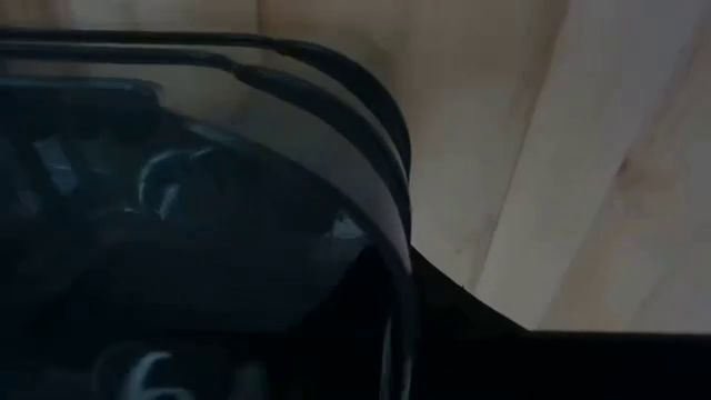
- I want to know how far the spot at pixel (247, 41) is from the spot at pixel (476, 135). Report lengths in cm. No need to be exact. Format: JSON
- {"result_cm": 13}
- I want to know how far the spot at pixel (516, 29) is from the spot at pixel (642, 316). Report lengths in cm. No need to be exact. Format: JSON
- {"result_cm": 19}
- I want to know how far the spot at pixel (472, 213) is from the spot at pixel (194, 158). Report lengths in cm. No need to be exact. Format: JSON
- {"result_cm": 15}
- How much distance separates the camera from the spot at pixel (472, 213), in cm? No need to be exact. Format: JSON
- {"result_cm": 21}
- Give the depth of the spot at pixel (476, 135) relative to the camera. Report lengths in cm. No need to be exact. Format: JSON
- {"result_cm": 18}
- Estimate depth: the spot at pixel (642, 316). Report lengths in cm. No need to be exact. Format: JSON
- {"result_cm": 22}
